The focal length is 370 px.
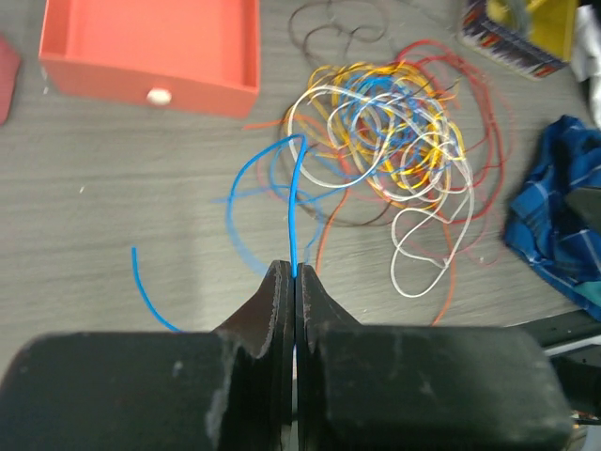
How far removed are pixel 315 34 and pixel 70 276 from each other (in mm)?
388

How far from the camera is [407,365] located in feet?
0.106

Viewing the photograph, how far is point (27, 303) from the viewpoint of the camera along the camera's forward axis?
321 mm

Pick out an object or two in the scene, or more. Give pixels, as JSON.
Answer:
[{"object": "blue cable", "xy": [293, 207]}]

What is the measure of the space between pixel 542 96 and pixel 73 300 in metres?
0.706

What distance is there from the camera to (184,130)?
0.388 metres

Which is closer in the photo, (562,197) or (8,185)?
(8,185)

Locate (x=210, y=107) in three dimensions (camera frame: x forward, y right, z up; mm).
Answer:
(383, -94, 125)

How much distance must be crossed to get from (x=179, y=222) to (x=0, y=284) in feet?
0.522

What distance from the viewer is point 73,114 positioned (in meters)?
0.353

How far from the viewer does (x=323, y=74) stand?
0.453m

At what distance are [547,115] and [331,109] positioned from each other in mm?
388

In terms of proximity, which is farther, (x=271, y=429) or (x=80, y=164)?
(x=80, y=164)

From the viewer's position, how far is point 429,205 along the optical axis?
0.481 m

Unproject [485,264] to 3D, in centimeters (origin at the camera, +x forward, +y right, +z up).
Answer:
(50.3, 25.3, -5.1)

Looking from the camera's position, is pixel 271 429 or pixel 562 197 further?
pixel 562 197

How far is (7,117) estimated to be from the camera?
0.334m

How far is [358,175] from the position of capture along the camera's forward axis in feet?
1.478
